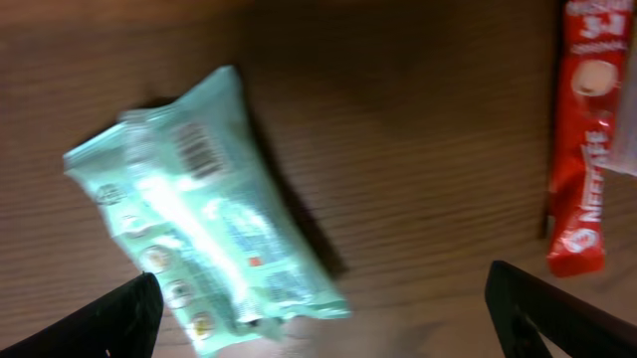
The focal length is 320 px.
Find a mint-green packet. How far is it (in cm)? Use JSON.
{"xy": [186, 172], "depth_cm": 13.4}
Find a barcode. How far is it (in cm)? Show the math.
Location: (197, 153)
Edges: (184, 125), (210, 175)
Apparent span = √((210 − 184)² + (175 − 125)²) = 56 px
True span ≈ 2.4 cm
Depth = focal length × true span ÷ apparent span = 320 × 2.4 ÷ 56 = 13.7 cm
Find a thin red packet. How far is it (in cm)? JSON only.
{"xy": [595, 18], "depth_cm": 14.5}
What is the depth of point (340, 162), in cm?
16.3
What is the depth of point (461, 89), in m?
0.158
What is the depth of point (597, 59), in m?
0.149
